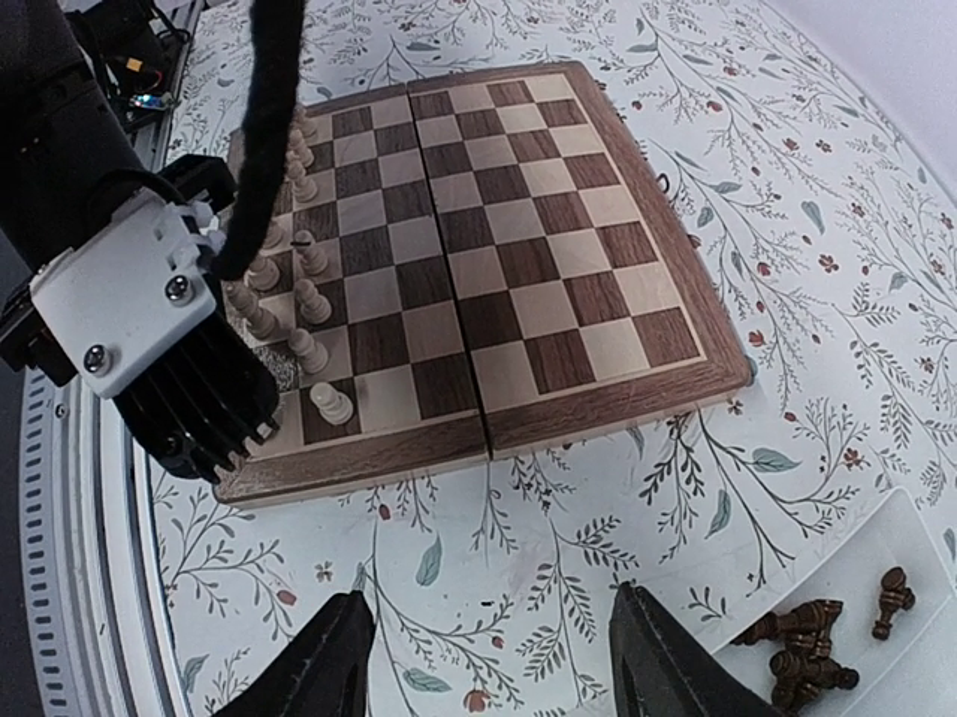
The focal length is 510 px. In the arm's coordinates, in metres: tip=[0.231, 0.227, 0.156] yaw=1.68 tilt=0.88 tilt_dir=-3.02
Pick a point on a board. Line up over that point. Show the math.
Board: at (516, 284)
Where the gripper would land: (493, 594)
Gap right in the picture ≈ 0.017 m
Gap up in the picture ≈ 0.156 m
Picture right, in the arm's axes = (cos(yaw), sin(yaw)) = (cos(1.68), sin(1.68)) = (-0.109, 0.994)
Picture up, in the arm's axes = (-sin(yaw), cos(yaw)) = (-0.994, -0.109)
Move = gap right · picture right + gap up · picture up = 0.017 · (-0.109, 0.994) + 0.156 · (-0.994, -0.109) = (-0.157, 0.000) m
New position = tip + move = (0.231, 0.227) + (-0.157, 0.000) = (0.074, 0.227) m
Distance to move = √((-0.157)² + 0.000²) = 0.157 m
Lined up before the move (within 0.02 m)? 0.157 ≥ 0.02, so no
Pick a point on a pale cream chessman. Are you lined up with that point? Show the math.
Pale cream chessman: at (334, 404)
Where the gripper would land: (493, 594)
Gap right in the picture ≈ -0.069 m
Gap up in the picture ≈ 0.084 m
Picture right, in the arm's axes = (cos(yaw), sin(yaw)) = (cos(1.68), sin(1.68)) = (-0.109, 0.994)
Picture up, in the arm's axes = (-sin(yaw), cos(yaw)) = (-0.994, -0.109)
Move = gap right · picture right + gap up · picture up = -0.069 · (-0.109, 0.994) + 0.084 · (-0.994, -0.109) = (-0.076, -0.078) m
New position = tip + move = (0.231, 0.227) + (-0.076, -0.078) = (0.155, 0.149) m
Distance to move = √((-0.076)² + (-0.078)²) = 0.109 m
Lined up (within 0.02 m)? 0.109 ≥ 0.02, so no
